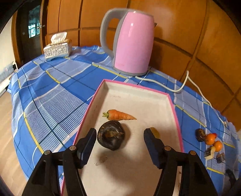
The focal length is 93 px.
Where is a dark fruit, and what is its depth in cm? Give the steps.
Location: (111, 137)
Endpoints: (99, 127), (123, 141)
Size in pixels = √((123 − 99)² + (141 − 127)²) = 28 px
Physical size ≈ 4.4 cm
Distance from the camera = focal length × physical size / size in pixels = 93 × 4.4 / 28 = 14.6 cm
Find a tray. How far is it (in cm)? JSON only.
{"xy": [155, 108], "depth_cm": 23.4}
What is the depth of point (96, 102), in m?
0.202
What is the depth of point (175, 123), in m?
0.177
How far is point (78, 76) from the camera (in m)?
0.291
